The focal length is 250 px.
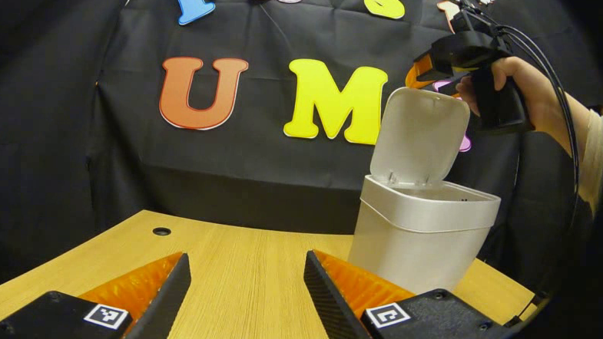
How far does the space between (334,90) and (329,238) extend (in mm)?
519

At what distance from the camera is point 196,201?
2.284ft

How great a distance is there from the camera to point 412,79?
364 millimetres

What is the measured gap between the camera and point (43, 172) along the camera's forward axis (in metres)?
0.413

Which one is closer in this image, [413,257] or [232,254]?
[413,257]

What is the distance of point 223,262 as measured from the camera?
47.9cm

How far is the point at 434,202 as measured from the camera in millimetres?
242

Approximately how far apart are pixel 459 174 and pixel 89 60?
1.385 m

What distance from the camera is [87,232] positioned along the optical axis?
58.7 cm

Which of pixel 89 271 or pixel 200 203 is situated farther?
pixel 200 203

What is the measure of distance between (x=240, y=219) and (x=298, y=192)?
7.85 inches

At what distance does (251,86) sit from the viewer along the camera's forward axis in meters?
0.702

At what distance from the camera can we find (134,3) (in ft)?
1.874

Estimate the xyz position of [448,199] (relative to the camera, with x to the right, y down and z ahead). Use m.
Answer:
(0.275, 0.066, 0.394)

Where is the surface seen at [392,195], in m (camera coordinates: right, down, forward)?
(0.115, 0.038, 0.291)

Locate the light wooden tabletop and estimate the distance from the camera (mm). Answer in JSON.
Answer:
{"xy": [239, 319], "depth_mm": 311}

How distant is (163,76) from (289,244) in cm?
70.2
